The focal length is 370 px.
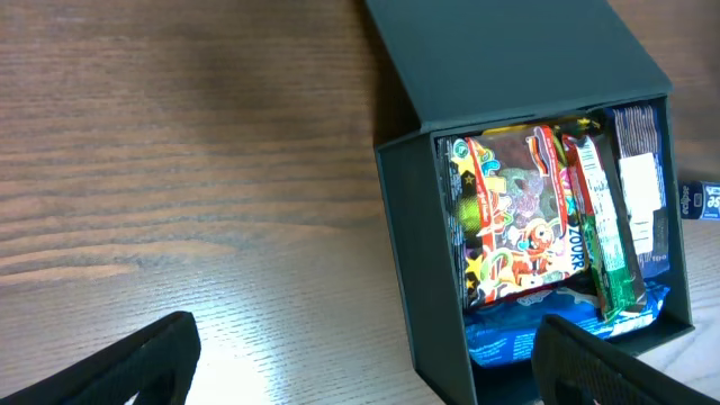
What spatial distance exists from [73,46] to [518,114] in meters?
0.270

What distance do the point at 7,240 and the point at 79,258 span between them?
37 millimetres

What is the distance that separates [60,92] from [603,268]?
0.362 m

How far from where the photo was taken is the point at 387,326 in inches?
11.18

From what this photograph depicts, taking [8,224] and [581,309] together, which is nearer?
[8,224]

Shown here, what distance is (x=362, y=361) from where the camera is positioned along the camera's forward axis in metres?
0.279

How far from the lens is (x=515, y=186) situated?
0.243 metres

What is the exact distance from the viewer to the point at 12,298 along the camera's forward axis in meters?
0.211

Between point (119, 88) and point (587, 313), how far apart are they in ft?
1.126

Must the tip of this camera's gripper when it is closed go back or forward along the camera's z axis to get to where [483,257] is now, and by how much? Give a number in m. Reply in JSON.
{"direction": "forward", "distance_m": 0.147}

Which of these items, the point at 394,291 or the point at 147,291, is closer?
the point at 147,291

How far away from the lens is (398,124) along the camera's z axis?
28.2cm

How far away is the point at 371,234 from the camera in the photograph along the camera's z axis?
278mm

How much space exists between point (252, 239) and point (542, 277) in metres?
0.204

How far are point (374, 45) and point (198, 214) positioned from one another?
175mm

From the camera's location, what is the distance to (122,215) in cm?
22.7

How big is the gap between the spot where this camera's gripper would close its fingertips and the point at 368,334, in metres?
0.196

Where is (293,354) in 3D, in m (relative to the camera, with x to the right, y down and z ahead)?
(-0.050, 0.109, 0.262)

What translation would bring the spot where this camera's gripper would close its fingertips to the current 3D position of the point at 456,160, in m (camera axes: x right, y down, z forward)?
(0.062, -0.062, 0.143)

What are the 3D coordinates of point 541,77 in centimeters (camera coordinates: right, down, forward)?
(11.6, -8.2, 23.5)

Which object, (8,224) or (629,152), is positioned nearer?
(8,224)

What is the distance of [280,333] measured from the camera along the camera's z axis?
25.9 cm

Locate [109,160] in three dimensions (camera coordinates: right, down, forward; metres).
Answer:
(-0.157, -0.027, 0.224)

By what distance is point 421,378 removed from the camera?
0.285 m

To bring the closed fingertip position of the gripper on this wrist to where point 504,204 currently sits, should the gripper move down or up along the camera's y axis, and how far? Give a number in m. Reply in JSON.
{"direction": "up", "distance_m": 0.033}
